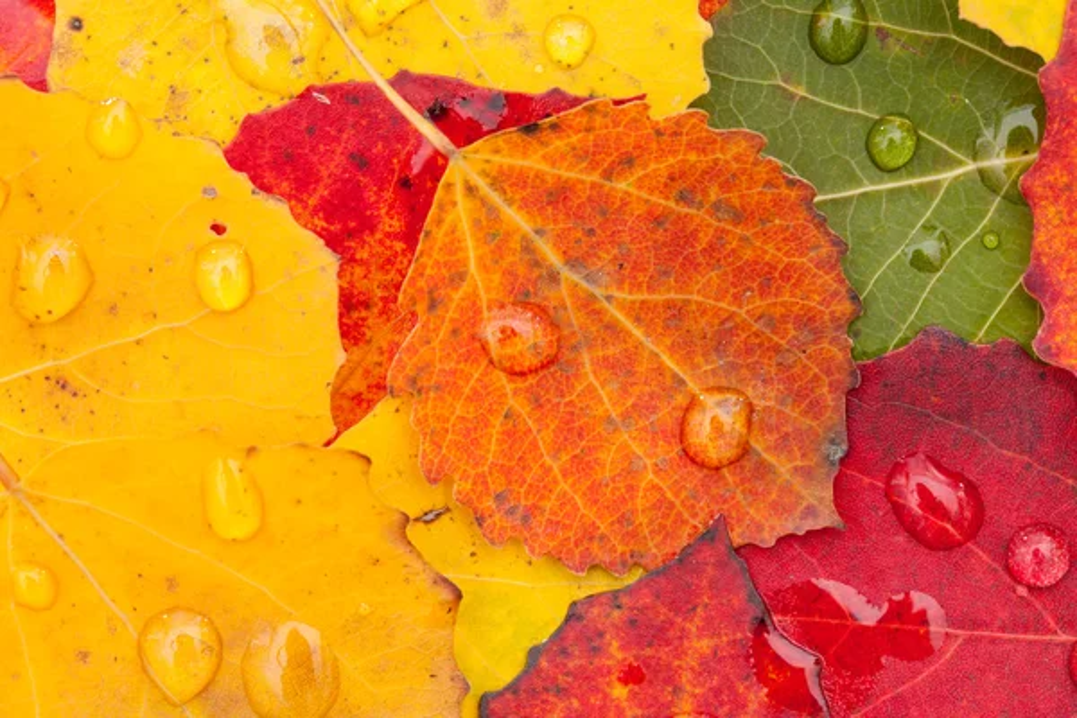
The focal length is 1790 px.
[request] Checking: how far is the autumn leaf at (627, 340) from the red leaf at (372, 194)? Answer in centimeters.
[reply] 3.0cm
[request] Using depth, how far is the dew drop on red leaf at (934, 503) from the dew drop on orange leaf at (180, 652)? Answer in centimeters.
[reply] 7.4cm
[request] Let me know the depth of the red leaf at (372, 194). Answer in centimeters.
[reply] 17.8cm
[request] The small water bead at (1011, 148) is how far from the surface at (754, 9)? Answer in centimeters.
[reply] 2.9cm
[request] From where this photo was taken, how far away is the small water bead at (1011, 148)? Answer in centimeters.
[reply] 17.7cm
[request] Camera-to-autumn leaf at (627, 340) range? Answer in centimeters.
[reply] 17.0cm
